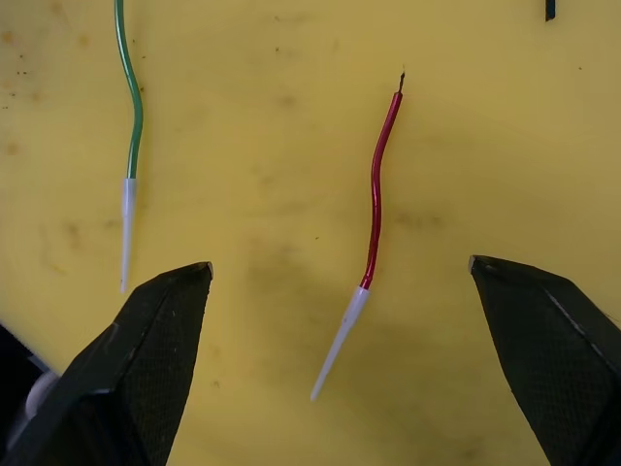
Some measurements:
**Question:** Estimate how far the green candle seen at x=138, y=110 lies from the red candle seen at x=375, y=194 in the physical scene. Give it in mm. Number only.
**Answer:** 95

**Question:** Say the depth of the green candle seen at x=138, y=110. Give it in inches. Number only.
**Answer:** 5.6

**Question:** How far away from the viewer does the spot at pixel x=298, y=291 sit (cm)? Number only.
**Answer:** 13.3

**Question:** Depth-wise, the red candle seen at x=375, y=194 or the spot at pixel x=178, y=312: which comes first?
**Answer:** spot at pixel x=178, y=312

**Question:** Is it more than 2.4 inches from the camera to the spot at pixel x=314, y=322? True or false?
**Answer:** True.

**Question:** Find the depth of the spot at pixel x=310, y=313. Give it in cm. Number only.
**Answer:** 13.2

